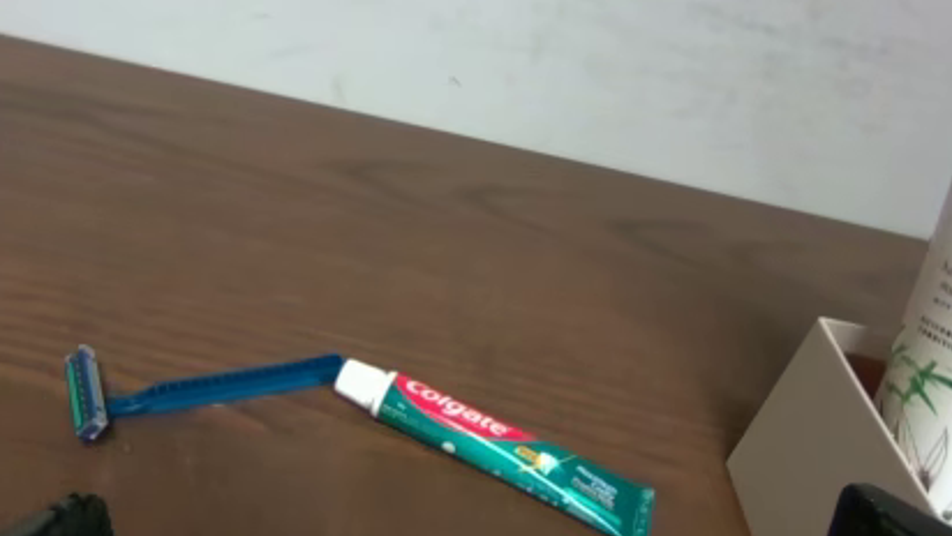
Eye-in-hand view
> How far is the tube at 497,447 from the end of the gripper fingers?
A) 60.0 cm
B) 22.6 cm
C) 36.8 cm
B
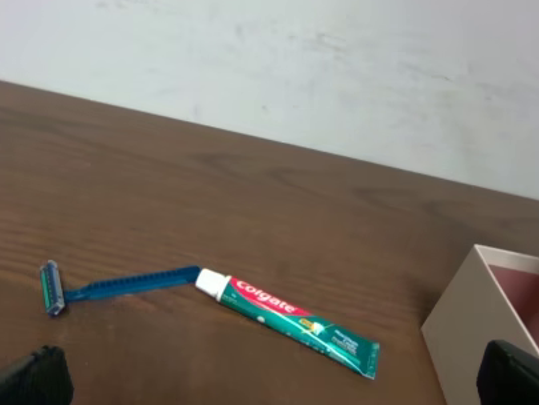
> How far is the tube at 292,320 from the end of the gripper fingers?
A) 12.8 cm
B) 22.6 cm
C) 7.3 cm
B
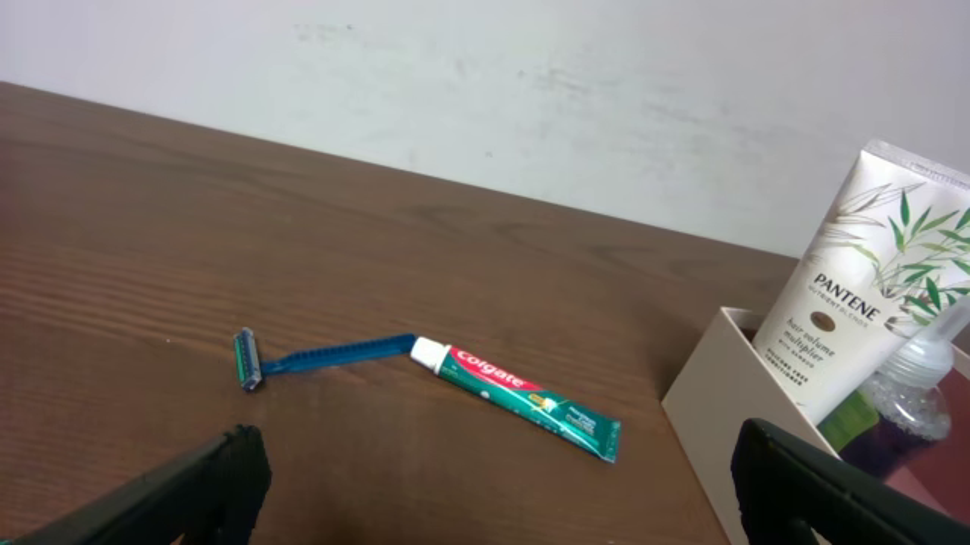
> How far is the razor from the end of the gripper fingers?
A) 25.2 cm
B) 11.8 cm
A
